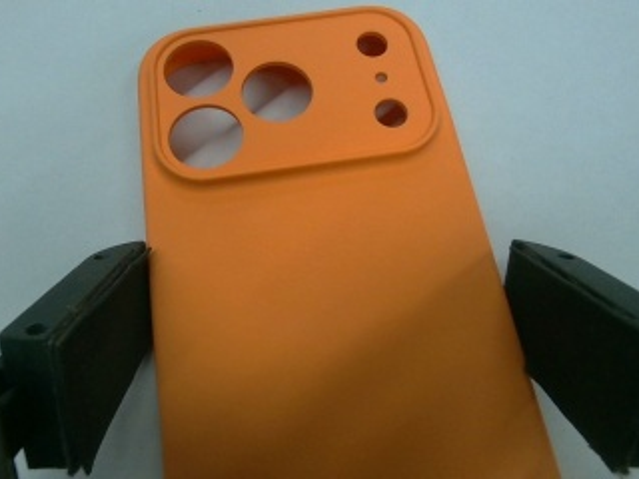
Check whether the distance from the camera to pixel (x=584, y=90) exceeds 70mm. Yes.
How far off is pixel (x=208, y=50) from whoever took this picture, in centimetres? Approx. 10.2cm.
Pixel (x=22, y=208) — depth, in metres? Approx. 0.104m.
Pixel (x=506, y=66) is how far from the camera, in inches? Approx. 5.0in.
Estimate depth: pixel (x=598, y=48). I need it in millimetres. Approx. 131mm.
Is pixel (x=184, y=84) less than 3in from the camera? No.
